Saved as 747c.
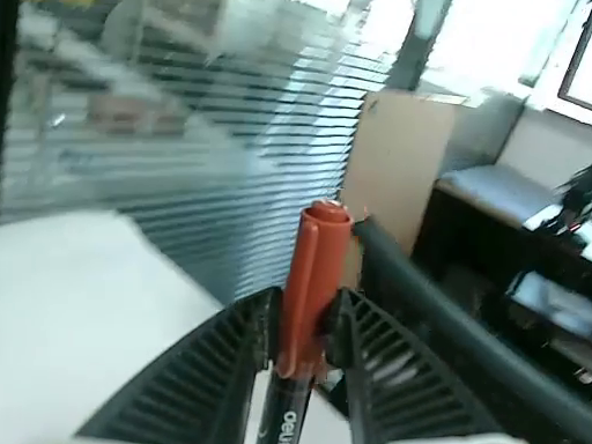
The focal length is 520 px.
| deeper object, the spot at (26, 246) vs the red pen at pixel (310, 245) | the spot at (26, 246) |
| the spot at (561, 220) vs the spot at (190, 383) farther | the spot at (561, 220) |
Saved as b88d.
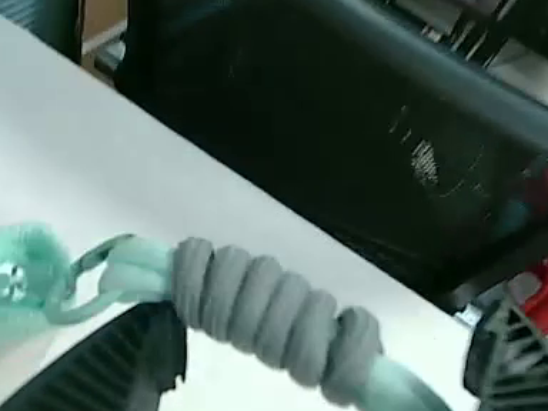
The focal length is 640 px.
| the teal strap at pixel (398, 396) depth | 0.109 metres |
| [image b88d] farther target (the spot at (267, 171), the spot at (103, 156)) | the spot at (267, 171) |
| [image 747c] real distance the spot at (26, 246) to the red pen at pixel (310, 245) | 0.652 metres |
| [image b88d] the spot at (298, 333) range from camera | 0.115 metres |
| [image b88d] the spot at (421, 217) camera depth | 0.594 metres |
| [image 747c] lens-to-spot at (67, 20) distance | 0.704 metres |
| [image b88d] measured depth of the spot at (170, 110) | 0.644 metres |
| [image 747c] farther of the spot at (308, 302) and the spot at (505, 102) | the spot at (505, 102) |
